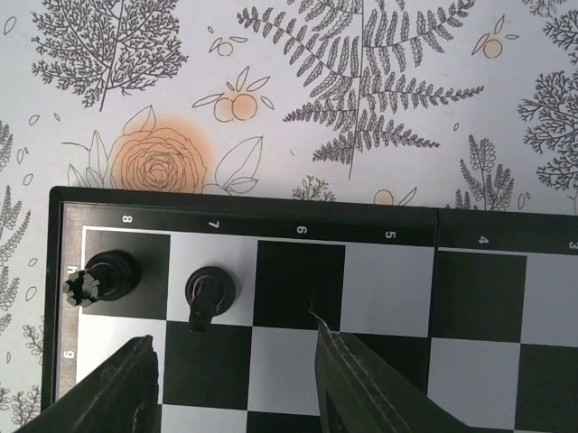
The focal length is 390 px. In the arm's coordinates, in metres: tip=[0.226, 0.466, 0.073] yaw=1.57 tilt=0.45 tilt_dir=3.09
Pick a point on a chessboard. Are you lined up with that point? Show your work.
Chessboard: at (470, 292)
Going straight down, the gripper lands at: (244, 314)
Error right in the picture: about 0.081 m
Error up in the picture: about 0.007 m
Picture right, in the arm's axes = (cos(yaw), sin(yaw)) = (cos(1.57), sin(1.57)) = (0.001, 1.000)
Picture up, in the arm's axes = (-sin(yaw), cos(yaw)) = (-1.000, 0.001)
Move = error right * picture right + error up * picture up = 0.081 * (0.001, 1.000) + 0.007 * (-1.000, 0.001) = (-0.007, 0.081) m
Goal = tip + move = (0.226, 0.466) + (-0.007, 0.081) = (0.219, 0.547) m
Length of the move = sqrt((-0.007)^2 + 0.081^2) = 0.081 m
Lined up (within 0.02 m)? 0.081 >= 0.02, so no
